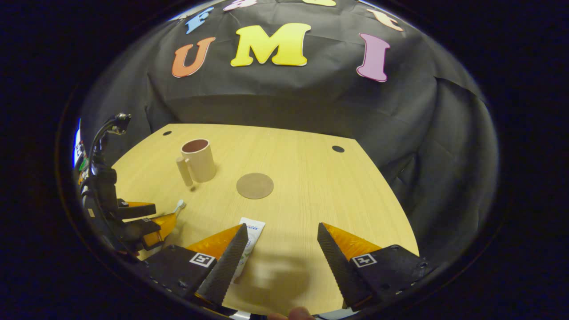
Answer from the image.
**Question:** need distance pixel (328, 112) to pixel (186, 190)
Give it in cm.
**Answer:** 63.8

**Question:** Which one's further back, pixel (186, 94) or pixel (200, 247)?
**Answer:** pixel (186, 94)

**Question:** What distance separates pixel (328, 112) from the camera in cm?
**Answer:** 59.1

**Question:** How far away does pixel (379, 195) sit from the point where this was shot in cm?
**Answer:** 34.8

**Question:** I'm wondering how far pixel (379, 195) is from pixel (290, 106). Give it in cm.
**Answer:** 53.0

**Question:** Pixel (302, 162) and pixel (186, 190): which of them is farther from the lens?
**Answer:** pixel (302, 162)

